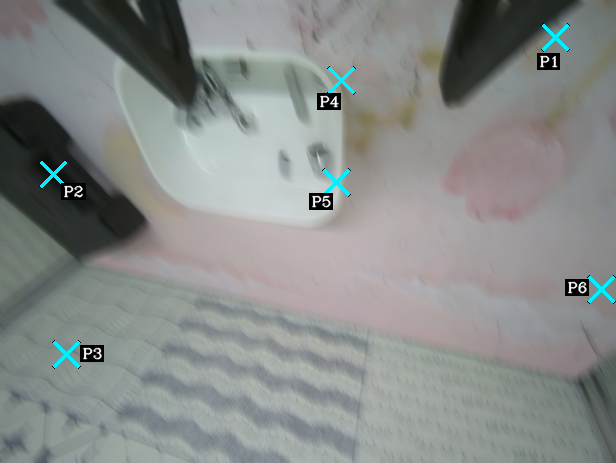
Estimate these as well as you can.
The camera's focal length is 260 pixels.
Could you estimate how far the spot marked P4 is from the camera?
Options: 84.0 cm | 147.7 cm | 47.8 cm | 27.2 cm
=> 27.2 cm
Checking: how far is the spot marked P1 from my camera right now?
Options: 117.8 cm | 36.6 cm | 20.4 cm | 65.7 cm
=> 20.4 cm
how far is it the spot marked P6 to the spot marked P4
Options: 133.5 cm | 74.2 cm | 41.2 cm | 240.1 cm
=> 41.2 cm
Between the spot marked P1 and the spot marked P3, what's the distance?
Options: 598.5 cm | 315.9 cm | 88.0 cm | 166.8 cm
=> 88.0 cm
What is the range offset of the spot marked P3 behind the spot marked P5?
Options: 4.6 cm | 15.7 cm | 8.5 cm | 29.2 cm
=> 29.2 cm
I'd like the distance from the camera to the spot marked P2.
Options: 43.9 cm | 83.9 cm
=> 43.9 cm
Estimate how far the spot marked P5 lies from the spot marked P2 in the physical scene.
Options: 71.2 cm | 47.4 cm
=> 47.4 cm
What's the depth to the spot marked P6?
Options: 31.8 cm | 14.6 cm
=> 31.8 cm
